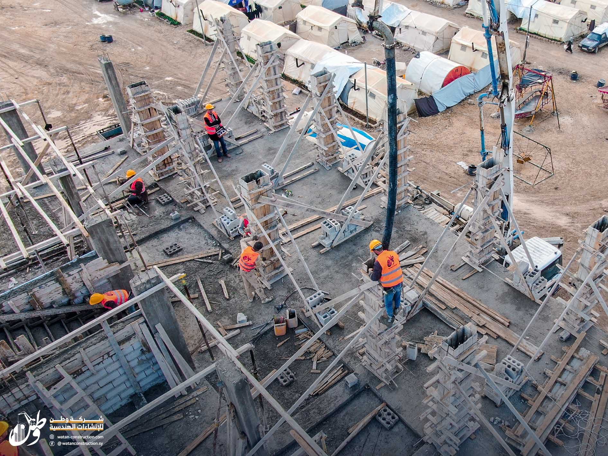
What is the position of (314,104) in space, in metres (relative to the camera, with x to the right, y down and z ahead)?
(0.43, -5.01, 21.67)

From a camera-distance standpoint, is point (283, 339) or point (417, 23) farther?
point (417, 23)

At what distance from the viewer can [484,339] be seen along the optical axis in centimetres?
1122

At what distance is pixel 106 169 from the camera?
2343 cm

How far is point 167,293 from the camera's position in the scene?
581 inches

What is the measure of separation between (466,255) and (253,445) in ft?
30.4

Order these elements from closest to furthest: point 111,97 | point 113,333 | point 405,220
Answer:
point 113,333, point 405,220, point 111,97

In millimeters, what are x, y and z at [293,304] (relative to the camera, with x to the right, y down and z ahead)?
(-338, 2356, 16484)

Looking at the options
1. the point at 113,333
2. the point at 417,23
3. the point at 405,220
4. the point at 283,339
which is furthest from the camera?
the point at 417,23

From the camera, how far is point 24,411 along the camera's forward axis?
12584 millimetres

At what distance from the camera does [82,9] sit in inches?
1813

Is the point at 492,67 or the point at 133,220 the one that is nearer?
the point at 492,67

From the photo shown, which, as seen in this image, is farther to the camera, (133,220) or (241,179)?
(133,220)

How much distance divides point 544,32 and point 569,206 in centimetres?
1863

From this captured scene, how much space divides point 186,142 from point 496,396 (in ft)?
43.0

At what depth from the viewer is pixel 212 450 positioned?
12648 millimetres

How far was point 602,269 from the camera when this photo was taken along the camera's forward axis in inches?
517

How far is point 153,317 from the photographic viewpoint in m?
13.3

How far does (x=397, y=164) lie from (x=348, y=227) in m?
3.32

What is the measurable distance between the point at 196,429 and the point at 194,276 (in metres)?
5.90

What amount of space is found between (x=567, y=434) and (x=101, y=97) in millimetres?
31312

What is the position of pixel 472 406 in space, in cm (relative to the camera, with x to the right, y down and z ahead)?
(356, 379, 1130)

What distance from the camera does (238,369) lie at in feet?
34.8
